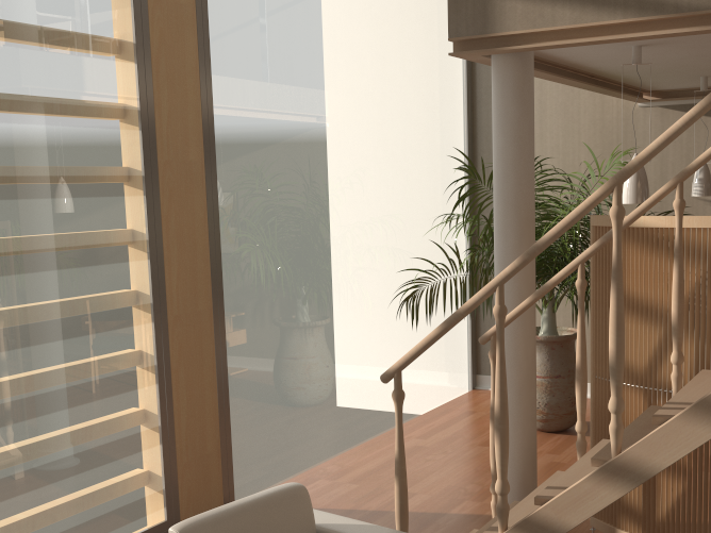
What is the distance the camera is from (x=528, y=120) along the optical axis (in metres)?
4.47

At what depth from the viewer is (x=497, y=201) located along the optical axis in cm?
454

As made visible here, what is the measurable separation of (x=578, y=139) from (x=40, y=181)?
15.6 ft

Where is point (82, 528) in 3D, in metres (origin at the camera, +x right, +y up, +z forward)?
(-1.28, -1.23, 4.45)

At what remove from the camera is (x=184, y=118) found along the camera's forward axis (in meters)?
5.04

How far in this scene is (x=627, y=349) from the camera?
14.1 ft

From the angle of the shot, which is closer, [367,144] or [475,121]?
[367,144]

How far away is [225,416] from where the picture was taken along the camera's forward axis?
534cm

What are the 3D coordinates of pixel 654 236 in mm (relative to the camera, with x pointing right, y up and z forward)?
(1319, 132, 4120)

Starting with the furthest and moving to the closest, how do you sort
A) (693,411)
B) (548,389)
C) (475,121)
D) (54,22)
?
(475,121) > (548,389) > (54,22) > (693,411)

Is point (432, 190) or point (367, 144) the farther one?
point (432, 190)

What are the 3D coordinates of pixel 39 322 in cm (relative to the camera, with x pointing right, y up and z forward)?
(-139, -25, 425)

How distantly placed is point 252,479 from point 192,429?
2.21 feet

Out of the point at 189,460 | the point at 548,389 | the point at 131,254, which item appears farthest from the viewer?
the point at 548,389

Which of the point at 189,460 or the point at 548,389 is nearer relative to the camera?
the point at 189,460

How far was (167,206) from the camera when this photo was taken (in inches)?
194

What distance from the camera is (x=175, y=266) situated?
498cm

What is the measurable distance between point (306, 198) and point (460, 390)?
282 centimetres

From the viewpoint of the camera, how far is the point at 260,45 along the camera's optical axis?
18.4 ft

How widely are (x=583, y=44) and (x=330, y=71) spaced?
2.41 meters

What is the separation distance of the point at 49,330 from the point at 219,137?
5.10 feet

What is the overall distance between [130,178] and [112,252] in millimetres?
385

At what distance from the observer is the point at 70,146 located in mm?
4396
